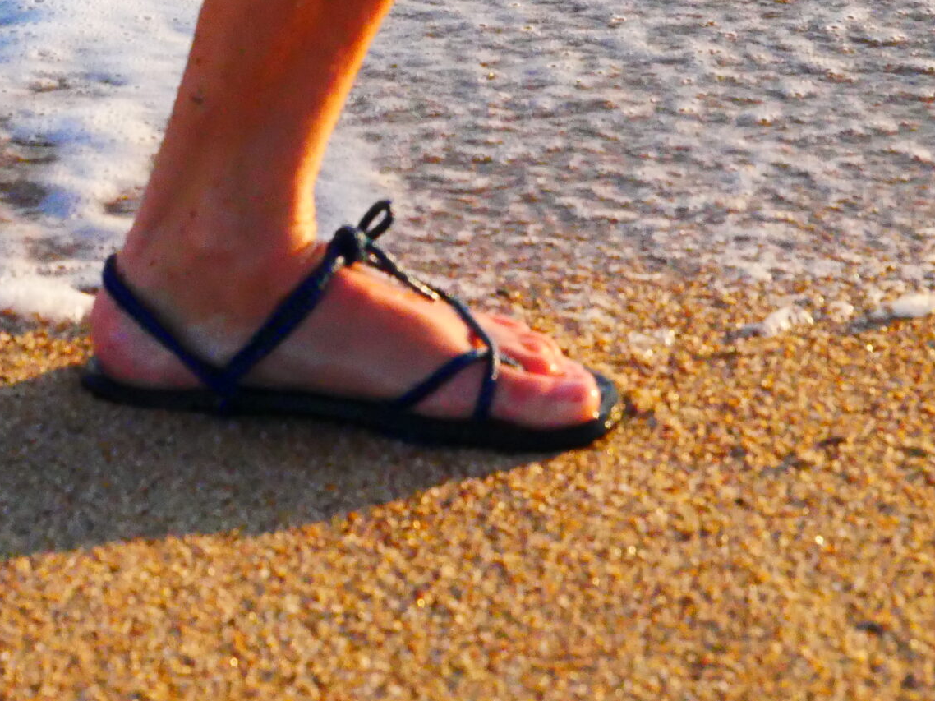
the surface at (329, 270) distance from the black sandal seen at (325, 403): 0.07 m
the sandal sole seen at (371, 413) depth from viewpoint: 1.58 m
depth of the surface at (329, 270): 1.61 m
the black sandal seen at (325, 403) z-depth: 1.59 m
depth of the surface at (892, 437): 1.56 m
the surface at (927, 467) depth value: 1.53 m
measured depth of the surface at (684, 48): 2.04 m
